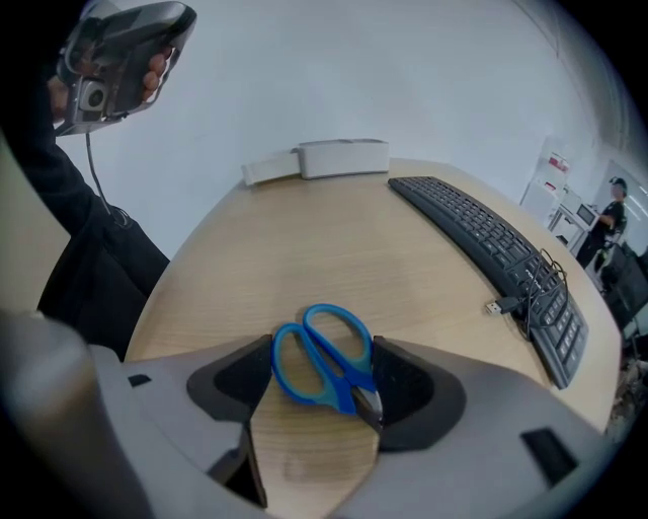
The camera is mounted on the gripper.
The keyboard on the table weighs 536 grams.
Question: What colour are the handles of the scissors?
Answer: The scissors' handles are blue.

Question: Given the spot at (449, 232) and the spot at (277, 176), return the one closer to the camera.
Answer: spot at (449, 232)

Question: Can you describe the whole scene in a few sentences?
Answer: A gripper's two jaws are around a pair of scissors over a light wooden table, which also holds a computer keyboard with a coiled USB cable and a white box near the wall. On the left, a dark-sleeved arm holds up a handheld device with a cable. In the background on the right, a person in dark clothes and a cap is near some white equipment.

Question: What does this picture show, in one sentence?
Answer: It shows a gripper at a pair of scissors on a table with a keyboard, while someone's hand holds a device at the left.

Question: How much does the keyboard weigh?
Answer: 536 grams

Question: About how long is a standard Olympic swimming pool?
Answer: A standard Olympic swimming pool is 50 metres long.

